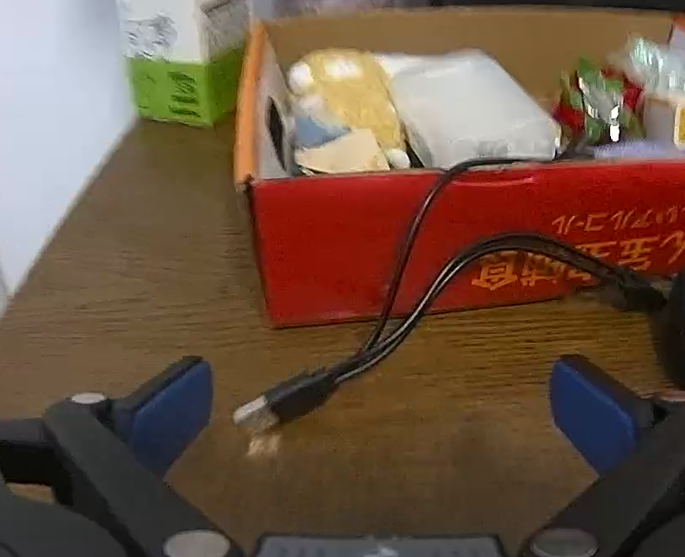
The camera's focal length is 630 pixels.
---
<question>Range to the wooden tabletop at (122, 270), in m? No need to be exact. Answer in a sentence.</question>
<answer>From the lens, the wooden tabletop at (122, 270) is about 0.30 m away.</answer>
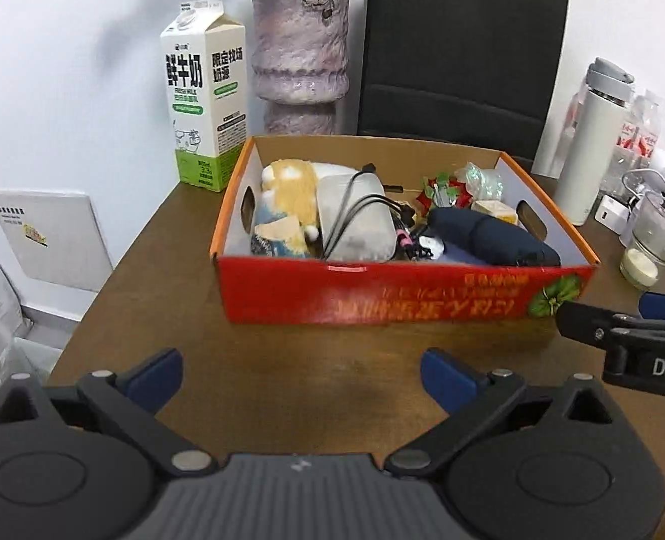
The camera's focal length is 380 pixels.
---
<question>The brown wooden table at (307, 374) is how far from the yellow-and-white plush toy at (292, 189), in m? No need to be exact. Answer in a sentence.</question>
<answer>Taking depth into account, the yellow-and-white plush toy at (292, 189) and the brown wooden table at (307, 374) are 0.18 m apart.</answer>
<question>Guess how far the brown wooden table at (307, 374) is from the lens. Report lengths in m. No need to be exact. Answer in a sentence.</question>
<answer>From the viewpoint of this photo, the brown wooden table at (307, 374) is 0.27 m away.</answer>
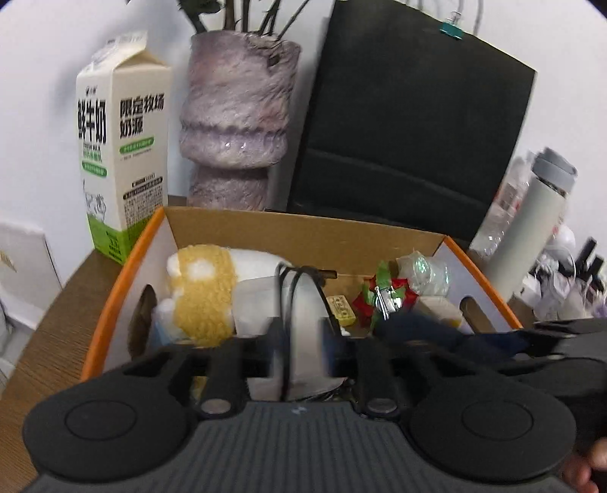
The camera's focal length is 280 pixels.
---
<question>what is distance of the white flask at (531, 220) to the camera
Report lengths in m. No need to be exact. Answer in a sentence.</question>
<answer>Looking through the camera, the white flask at (531, 220) is about 0.28 m away.</answer>
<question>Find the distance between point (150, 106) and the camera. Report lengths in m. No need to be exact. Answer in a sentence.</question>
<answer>The scene depth at point (150, 106) is 0.20 m.</answer>
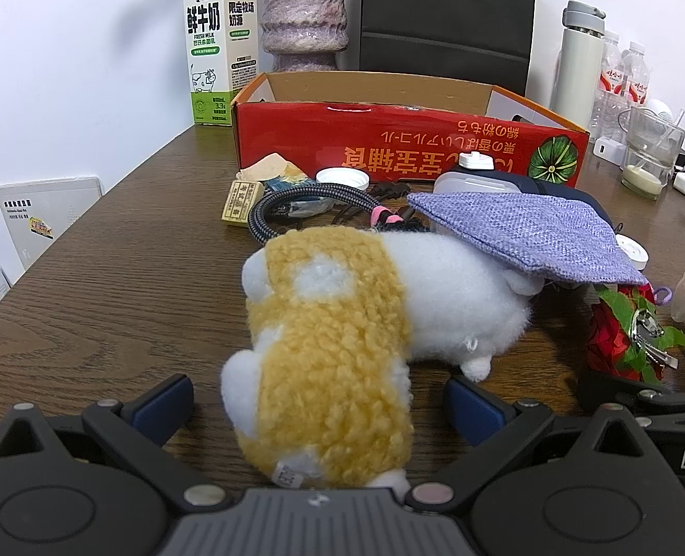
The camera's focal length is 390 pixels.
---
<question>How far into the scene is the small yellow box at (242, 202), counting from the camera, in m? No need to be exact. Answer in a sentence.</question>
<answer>The estimated depth of the small yellow box at (242, 202) from the camera is 0.26 m.</answer>
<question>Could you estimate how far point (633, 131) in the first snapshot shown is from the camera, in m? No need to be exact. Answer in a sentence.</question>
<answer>Point (633, 131) in the first snapshot shown sits 0.37 m from the camera.</answer>
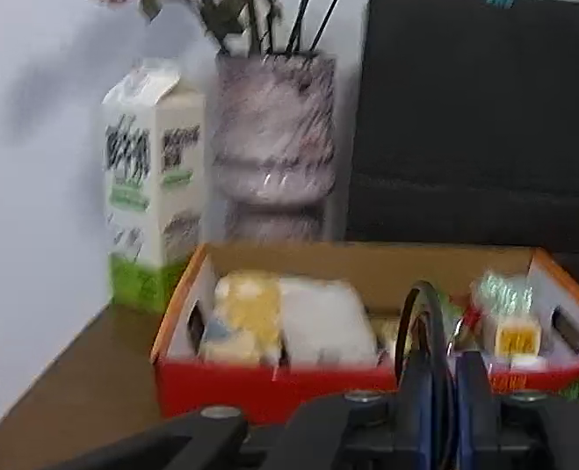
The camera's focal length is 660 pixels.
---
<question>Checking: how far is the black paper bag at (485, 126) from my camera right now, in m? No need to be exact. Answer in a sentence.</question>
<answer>Relative to the camera, the black paper bag at (485, 126) sits at a depth of 0.61 m.</answer>
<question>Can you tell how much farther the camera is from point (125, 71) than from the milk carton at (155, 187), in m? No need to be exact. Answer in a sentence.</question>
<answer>Relative to the camera, point (125, 71) is deeper than the milk carton at (155, 187) by 0.19 m.</answer>
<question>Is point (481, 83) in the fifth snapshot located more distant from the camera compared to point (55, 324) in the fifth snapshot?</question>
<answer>Nope.</answer>
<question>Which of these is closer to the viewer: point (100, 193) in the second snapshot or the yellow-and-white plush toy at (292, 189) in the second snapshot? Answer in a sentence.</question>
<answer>Looking at point (100, 193) in the second snapshot and the yellow-and-white plush toy at (292, 189) in the second snapshot, the camera sits closer to the yellow-and-white plush toy at (292, 189) in the second snapshot.</answer>
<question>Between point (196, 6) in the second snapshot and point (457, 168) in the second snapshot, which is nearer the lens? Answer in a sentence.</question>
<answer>Looking at point (457, 168) in the second snapshot and point (196, 6) in the second snapshot, what sits nearer the lens is point (196, 6) in the second snapshot.</answer>
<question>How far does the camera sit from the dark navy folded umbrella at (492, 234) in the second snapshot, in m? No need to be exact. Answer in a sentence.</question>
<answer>The range from the camera to the dark navy folded umbrella at (492, 234) in the second snapshot is 0.30 m.</answer>
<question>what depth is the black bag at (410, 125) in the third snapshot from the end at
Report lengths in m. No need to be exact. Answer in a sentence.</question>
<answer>The distance from the camera to the black bag at (410, 125) in the third snapshot from the end is 0.27 m.</answer>
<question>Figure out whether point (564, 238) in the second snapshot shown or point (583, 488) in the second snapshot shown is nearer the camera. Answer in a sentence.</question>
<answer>Between point (583, 488) in the second snapshot shown and point (564, 238) in the second snapshot shown, the one more in the foreground is point (583, 488) in the second snapshot shown.</answer>
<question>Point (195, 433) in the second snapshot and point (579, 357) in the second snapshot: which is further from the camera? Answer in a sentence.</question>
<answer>Of the pair point (195, 433) in the second snapshot and point (579, 357) in the second snapshot, the one farther out is point (579, 357) in the second snapshot.</answer>
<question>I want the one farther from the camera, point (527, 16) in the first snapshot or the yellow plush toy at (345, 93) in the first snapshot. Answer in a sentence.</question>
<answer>Given point (527, 16) in the first snapshot and the yellow plush toy at (345, 93) in the first snapshot, the farther one from the lens is point (527, 16) in the first snapshot.</answer>
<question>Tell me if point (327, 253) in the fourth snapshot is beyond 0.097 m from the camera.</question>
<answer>Yep.</answer>
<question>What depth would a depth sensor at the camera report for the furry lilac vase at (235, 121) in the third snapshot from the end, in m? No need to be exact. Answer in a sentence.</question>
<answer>From the lens, the furry lilac vase at (235, 121) in the third snapshot from the end is about 0.26 m away.</answer>
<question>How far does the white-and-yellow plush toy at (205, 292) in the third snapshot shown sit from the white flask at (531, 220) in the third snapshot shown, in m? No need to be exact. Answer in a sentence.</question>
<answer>The actual distance between the white flask at (531, 220) in the third snapshot shown and the white-and-yellow plush toy at (205, 292) in the third snapshot shown is close to 0.39 m.</answer>
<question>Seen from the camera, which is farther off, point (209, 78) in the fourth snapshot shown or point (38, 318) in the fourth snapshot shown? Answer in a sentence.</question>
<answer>For point (209, 78) in the fourth snapshot shown versus point (38, 318) in the fourth snapshot shown, the deeper object is point (209, 78) in the fourth snapshot shown.</answer>
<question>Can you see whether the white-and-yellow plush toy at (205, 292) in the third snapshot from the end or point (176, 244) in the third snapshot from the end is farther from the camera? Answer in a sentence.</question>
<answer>Depth comparison of the white-and-yellow plush toy at (205, 292) in the third snapshot from the end and point (176, 244) in the third snapshot from the end: the farther is point (176, 244) in the third snapshot from the end.</answer>
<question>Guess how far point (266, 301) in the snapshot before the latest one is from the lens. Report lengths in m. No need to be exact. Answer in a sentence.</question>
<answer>By my estimate, point (266, 301) in the snapshot before the latest one is 0.13 m from the camera.</answer>
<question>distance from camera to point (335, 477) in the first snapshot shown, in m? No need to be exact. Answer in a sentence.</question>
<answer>From the lens, point (335, 477) in the first snapshot shown is about 0.21 m away.</answer>
